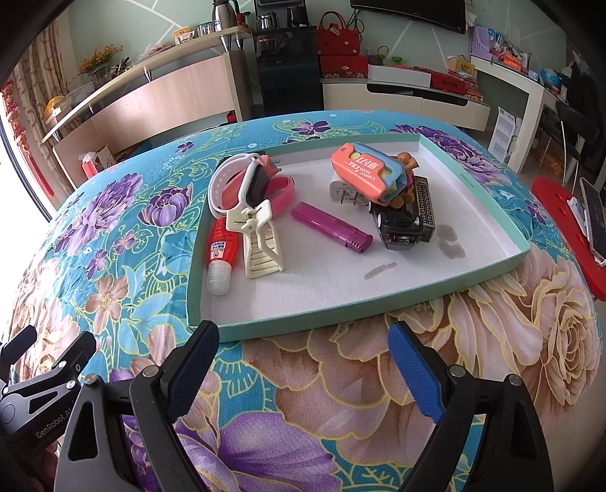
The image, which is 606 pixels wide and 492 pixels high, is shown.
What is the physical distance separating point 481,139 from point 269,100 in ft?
5.54

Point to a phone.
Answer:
(593, 220)

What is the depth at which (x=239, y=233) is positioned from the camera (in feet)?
0.70

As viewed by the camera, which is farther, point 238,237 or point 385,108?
point 385,108

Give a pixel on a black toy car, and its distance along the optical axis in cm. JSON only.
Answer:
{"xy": [398, 223], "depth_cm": 15.5}

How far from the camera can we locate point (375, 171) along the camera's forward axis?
6.85 inches

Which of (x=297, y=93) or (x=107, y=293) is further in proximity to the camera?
(x=297, y=93)

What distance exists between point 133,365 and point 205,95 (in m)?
1.54

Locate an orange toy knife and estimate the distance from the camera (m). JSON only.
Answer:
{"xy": [366, 168], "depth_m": 0.179}

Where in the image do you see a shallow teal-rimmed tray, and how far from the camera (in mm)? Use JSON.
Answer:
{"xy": [379, 305], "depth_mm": 140}

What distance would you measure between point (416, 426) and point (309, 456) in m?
0.07

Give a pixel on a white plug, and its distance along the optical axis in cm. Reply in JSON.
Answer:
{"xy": [343, 191], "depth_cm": 22.0}

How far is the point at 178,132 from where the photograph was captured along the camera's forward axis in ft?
4.55

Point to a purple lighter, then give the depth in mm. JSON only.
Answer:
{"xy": [330, 227], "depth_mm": 199}

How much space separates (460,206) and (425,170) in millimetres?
78

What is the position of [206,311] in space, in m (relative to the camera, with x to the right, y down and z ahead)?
(-0.074, 0.040, 0.168)

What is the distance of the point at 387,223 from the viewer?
0.16 m

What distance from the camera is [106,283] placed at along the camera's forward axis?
0.656 ft

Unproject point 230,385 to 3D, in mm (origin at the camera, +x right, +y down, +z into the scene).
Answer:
(-49, 85, 136)

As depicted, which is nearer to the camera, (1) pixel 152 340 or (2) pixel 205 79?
(1) pixel 152 340

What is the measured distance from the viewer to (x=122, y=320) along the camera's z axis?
0.558 ft

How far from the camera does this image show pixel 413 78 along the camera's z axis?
39.12 inches

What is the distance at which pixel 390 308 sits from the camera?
0.488 feet
